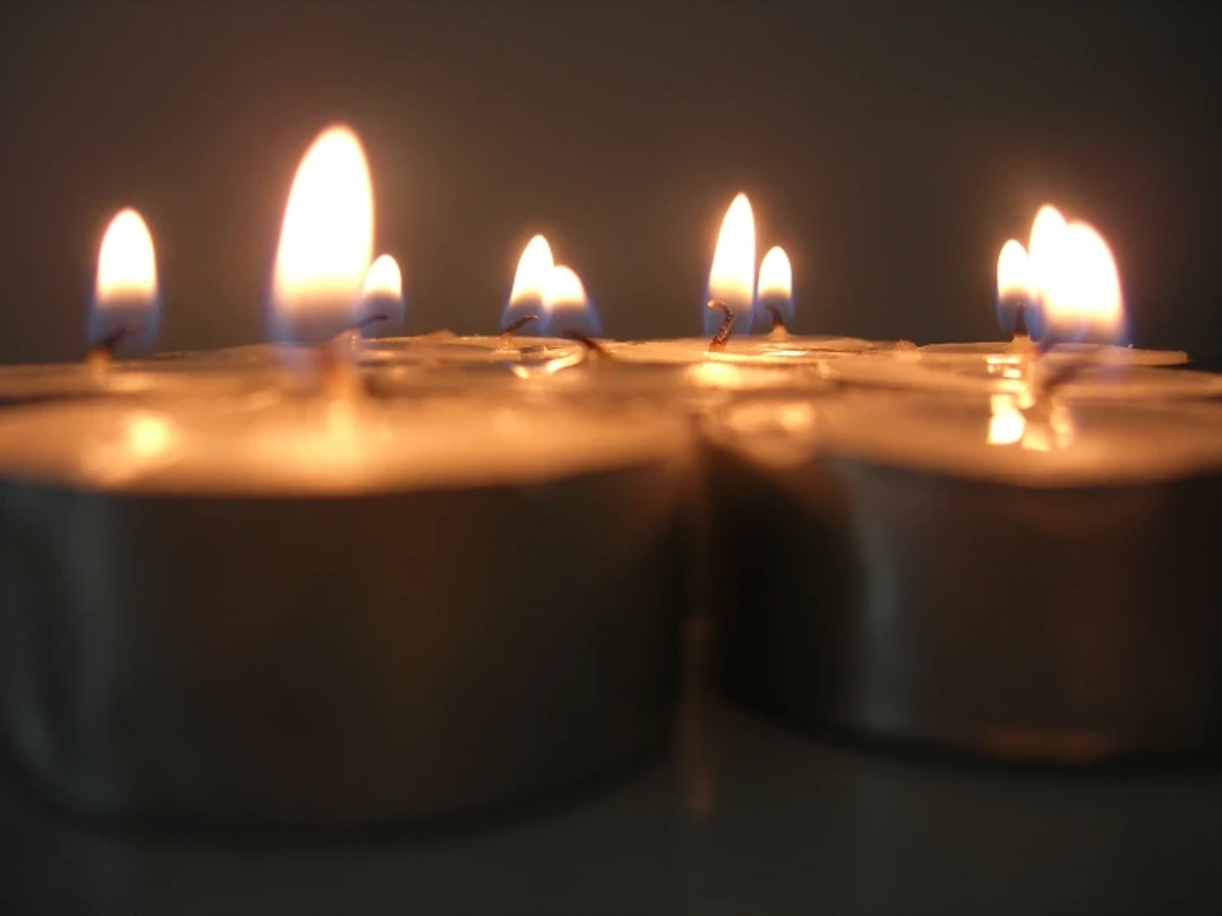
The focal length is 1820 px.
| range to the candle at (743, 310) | 23.1 centimeters |
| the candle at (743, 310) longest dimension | 3.6 centimeters |
